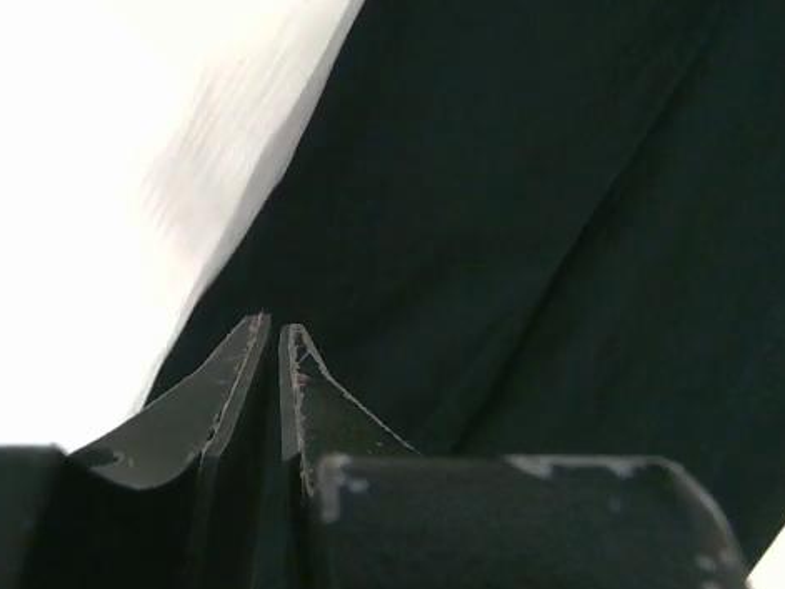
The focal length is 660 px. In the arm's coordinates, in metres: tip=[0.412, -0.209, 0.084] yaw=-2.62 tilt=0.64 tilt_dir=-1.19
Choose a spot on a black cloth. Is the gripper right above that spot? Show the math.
Black cloth: at (545, 227)
Spot straight below the gripper: (263, 262)
Error right in the image ≈ 0.094 m
Error up in the image ≈ 0.011 m
Image right, in the arm's axes = (cos(yaw), sin(yaw)) = (cos(-2.62), sin(-2.62)) = (-0.867, -0.498)
Image up, in the arm's axes = (-sin(yaw), cos(yaw)) = (0.498, -0.867)
Move = error right * image right + error up * image up = 0.094 * (-0.867, -0.498) + 0.011 * (0.498, -0.867) = (-0.076, -0.056) m
Target = tip + move = (0.412, -0.209) + (-0.076, -0.056) = (0.336, -0.265) m
Distance to move = sqrt((-0.076)^2 + (-0.056)^2) = 0.094 m
Lined up (within 0.02 m)? 0.094 >= 0.02, so no
